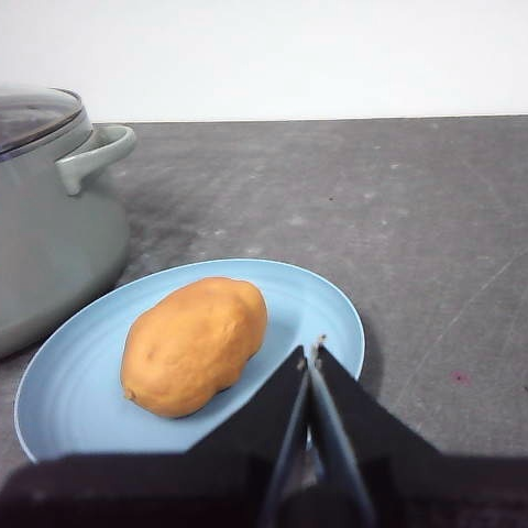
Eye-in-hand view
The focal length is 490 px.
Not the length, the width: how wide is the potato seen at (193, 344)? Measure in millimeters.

62 millimeters

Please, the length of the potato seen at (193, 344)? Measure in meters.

Roughly 0.094 meters.

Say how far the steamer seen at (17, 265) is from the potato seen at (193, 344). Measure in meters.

Estimated: 0.131 meters.

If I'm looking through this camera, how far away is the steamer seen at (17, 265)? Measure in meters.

It's 0.305 meters away.

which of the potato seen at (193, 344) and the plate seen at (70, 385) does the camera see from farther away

Probably the plate.

